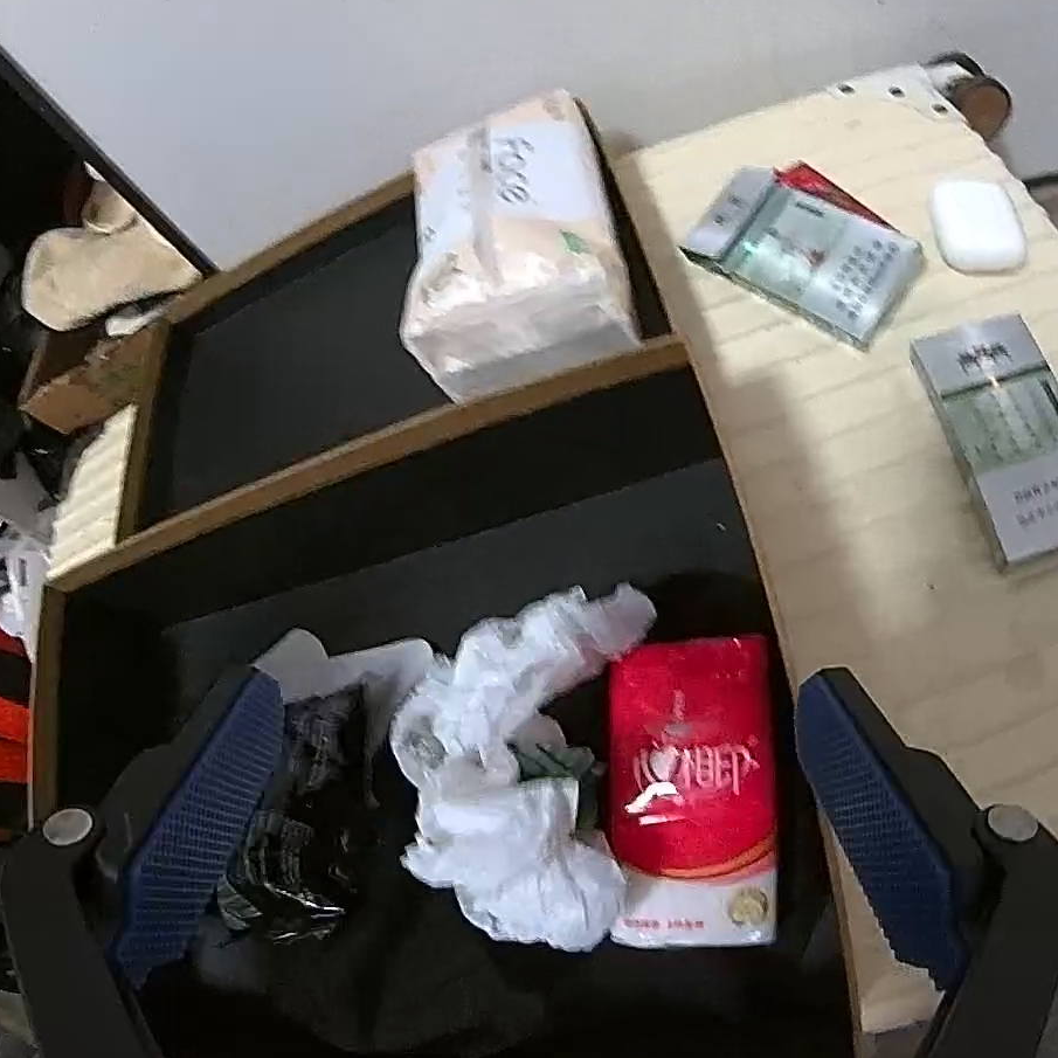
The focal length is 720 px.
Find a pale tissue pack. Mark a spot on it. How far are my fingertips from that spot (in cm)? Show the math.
Where the fingertips would meet: at (544, 679), depth ≈ 12.9 cm
Pale tissue pack: at (519, 290), depth ≈ 25.5 cm
Ahead = object depth - fingertip depth = 25.5 - 12.9 = 12.6 cm
Right of the fingertips ≈ -0.8 cm
Down from the fingertips ≈ -10.6 cm
Distance = √(ahead² + right² + down²) = √(12.6² + (-0.8)² + (-10.6)²) = 16.5 cm
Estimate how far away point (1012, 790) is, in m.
0.18
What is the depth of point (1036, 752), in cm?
17.9
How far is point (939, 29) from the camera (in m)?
0.32
